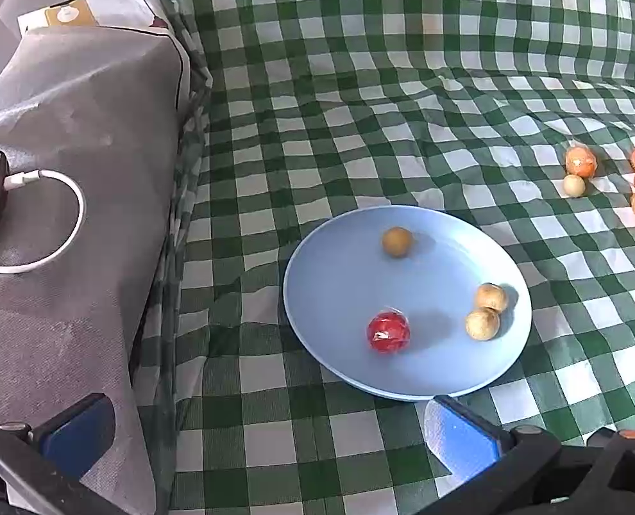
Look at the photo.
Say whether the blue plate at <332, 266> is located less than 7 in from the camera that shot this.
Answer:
no
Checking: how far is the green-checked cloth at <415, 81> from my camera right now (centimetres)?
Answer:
64.1 cm
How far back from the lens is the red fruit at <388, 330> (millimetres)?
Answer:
334 mm
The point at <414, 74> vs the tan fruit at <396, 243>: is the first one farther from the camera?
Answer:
yes
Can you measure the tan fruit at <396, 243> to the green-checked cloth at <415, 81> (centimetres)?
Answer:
33.8 cm
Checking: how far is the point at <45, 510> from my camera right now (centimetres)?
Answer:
5.9 cm
